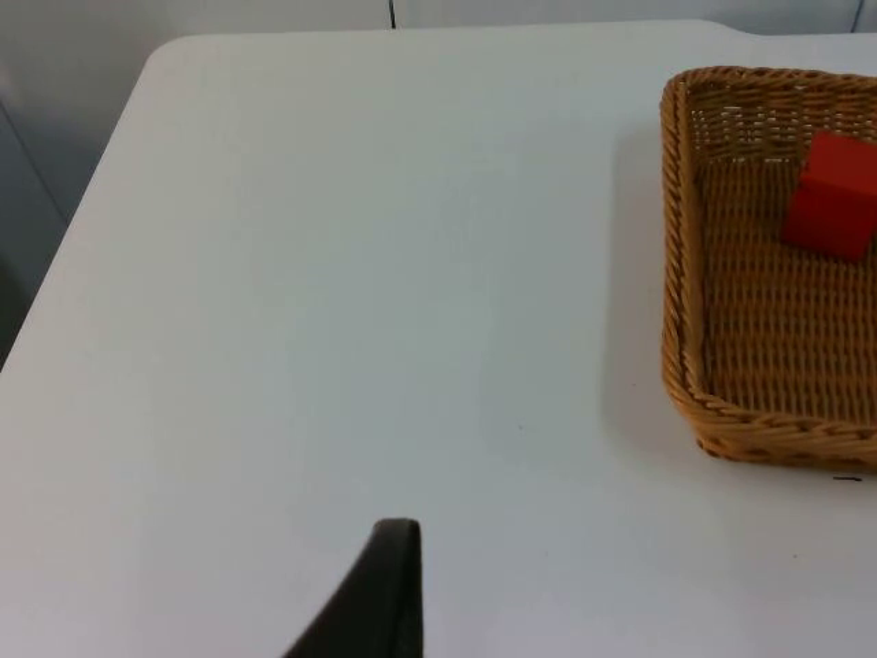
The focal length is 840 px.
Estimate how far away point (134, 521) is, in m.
0.44
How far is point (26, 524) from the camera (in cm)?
44.7
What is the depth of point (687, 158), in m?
0.51
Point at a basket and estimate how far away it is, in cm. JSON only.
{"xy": [677, 274], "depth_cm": 44.6}
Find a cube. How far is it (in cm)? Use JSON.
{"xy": [832, 196], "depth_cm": 48.2}
